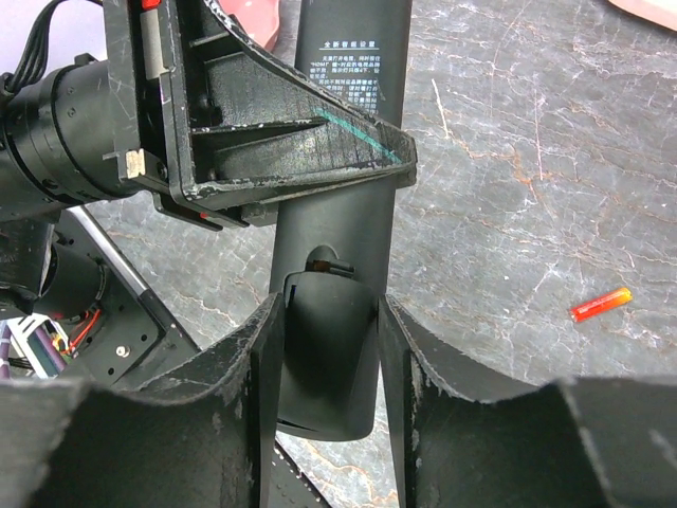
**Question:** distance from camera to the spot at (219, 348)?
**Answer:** roughly 9.7 centimeters

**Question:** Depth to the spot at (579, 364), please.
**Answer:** roughly 29.7 centimeters

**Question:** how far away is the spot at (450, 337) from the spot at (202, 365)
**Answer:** roughly 26.5 centimeters

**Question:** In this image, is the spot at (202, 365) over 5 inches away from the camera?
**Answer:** no

